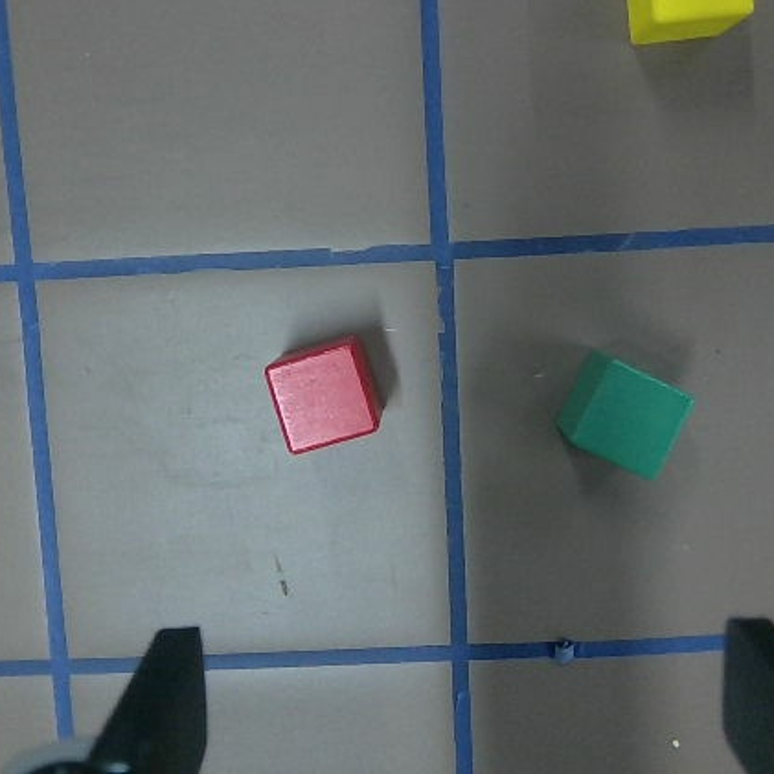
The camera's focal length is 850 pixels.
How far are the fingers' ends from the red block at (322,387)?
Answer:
Approx. 28.6 cm.
